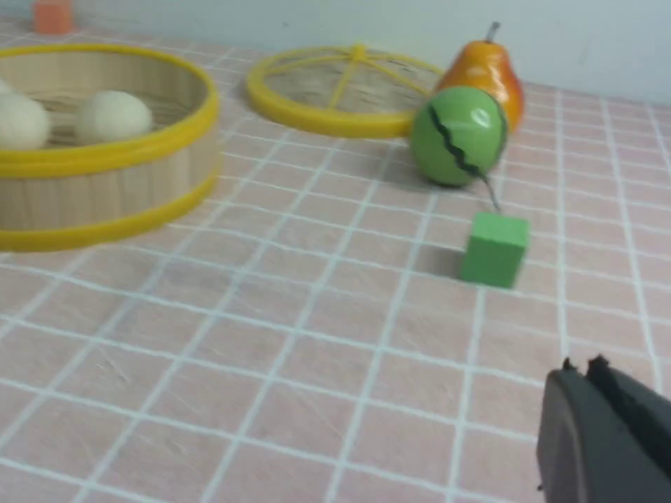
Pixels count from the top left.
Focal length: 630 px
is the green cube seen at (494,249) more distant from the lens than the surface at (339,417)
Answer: yes
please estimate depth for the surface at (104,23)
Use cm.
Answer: 79.8 cm, roughly.
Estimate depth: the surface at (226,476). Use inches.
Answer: Roughly 10.6 in.
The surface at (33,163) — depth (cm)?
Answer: Depth: 37.0 cm.
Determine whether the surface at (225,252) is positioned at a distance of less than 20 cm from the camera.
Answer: no
